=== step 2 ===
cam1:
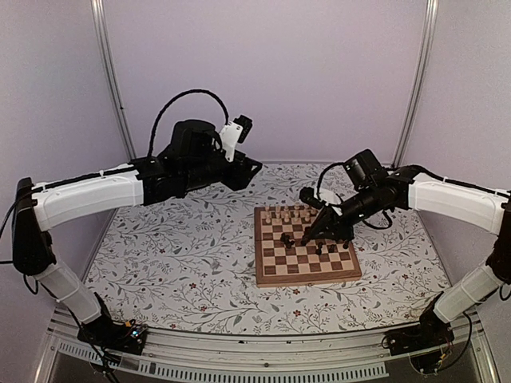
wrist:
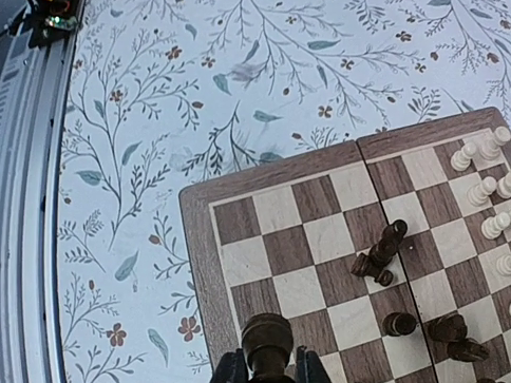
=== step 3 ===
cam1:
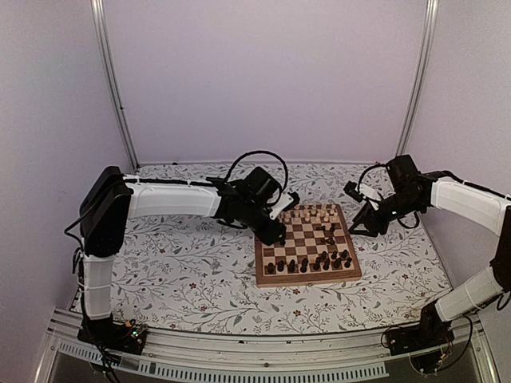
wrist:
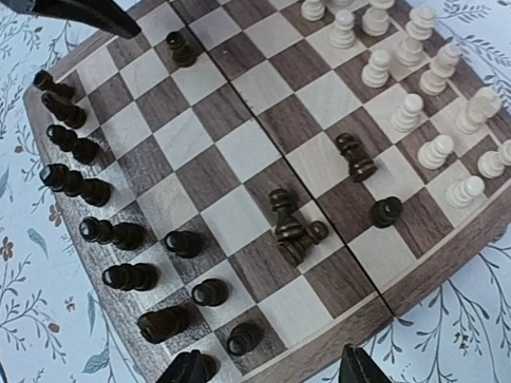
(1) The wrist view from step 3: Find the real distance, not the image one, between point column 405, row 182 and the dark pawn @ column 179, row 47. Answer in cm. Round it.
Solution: 16 centimetres
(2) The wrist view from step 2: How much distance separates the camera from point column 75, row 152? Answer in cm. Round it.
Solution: 33 centimetres
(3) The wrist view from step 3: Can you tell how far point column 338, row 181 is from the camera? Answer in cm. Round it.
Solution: 20 centimetres
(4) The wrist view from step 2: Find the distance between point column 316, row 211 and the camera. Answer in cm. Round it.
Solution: 25 centimetres
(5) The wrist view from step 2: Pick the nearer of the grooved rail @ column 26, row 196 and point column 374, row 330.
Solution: point column 374, row 330
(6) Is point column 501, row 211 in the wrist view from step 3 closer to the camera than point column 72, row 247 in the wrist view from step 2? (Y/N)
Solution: Y
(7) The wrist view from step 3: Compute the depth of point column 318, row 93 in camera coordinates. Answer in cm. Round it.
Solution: 21 centimetres
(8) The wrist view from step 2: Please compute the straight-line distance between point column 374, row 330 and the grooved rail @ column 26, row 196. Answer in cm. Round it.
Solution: 34 centimetres
